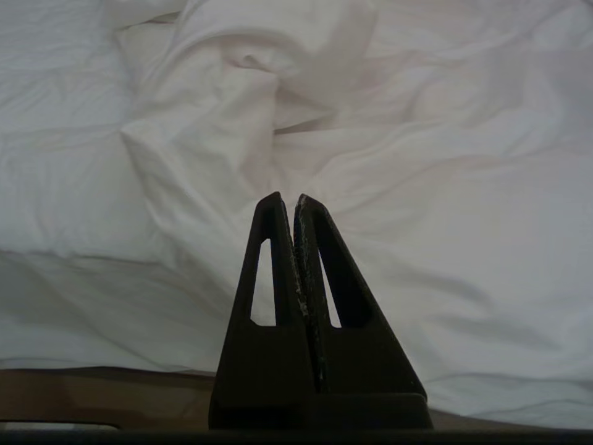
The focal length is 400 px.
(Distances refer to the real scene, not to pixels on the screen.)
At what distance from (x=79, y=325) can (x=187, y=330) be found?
0.522ft

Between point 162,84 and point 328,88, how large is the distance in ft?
0.668

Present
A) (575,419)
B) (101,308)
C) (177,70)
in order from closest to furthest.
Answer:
(177,70)
(575,419)
(101,308)

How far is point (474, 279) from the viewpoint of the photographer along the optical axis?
34.0 centimetres

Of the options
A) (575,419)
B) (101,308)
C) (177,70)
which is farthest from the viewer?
(101,308)

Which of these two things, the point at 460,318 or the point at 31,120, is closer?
the point at 460,318

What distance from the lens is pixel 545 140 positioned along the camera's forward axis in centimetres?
48.1

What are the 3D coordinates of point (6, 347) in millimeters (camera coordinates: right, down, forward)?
(-428, 185, 550)

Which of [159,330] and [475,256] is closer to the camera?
[475,256]

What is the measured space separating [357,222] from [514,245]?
0.135 m

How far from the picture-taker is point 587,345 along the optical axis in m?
0.339

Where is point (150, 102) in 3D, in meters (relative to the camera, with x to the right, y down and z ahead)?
(-0.111, -0.091, 0.294)

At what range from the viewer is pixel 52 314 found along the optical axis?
50.9cm

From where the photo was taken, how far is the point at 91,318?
0.500 metres

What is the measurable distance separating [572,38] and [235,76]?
0.661 metres

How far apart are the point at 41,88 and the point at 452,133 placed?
22.90 inches

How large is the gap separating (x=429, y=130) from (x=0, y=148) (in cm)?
53.4

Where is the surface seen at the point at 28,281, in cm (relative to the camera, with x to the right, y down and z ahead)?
(-32.8, 7.2, 45.8)

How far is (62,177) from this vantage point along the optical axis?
1.471ft

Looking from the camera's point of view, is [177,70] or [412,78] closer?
[177,70]

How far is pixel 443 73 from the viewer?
0.574m

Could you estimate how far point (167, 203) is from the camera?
285 mm

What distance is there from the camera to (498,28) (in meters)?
0.729
